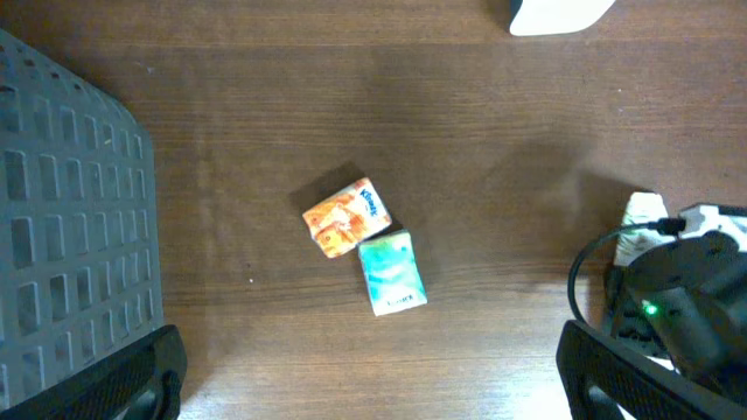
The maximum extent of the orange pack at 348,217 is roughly 0.075 m.
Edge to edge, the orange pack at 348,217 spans 0.052 m.
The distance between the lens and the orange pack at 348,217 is 0.375 m.
